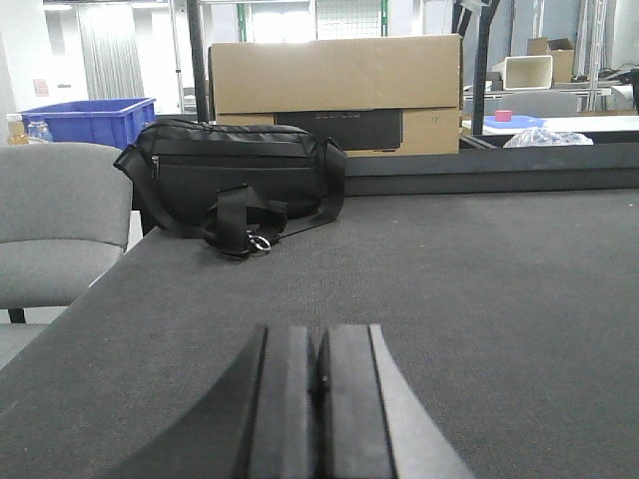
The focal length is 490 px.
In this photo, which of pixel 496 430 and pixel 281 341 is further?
pixel 496 430

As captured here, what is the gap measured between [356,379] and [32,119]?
1.548 metres

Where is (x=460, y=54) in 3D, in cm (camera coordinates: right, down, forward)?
(28.6, -30.5, 93.0)

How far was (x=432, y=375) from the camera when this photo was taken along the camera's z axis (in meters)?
0.382

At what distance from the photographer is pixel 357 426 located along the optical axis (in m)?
0.078

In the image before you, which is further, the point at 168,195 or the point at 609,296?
the point at 168,195

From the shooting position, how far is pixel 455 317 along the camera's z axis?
0.469m

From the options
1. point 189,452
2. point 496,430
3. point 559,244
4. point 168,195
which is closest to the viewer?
point 189,452

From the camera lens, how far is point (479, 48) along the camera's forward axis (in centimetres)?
163.7

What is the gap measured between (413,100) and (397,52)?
0.289ft

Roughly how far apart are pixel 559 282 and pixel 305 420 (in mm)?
534

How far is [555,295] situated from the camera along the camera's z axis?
0.507 metres

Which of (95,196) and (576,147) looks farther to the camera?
(95,196)

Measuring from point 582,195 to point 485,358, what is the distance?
0.603 meters

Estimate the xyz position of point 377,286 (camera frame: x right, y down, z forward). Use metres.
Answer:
(0.077, 0.076, 0.543)

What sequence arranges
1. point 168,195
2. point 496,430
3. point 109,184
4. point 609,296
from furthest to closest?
point 109,184, point 168,195, point 609,296, point 496,430

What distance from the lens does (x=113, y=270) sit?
63.9cm

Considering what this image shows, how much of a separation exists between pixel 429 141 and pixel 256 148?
33.9cm

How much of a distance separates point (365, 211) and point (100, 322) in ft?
1.531

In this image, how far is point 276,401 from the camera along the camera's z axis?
8.2cm

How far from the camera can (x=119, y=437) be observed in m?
0.337

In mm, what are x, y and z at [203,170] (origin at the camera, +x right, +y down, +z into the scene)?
(-160, -73, 757)

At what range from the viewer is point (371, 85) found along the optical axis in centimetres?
88.7
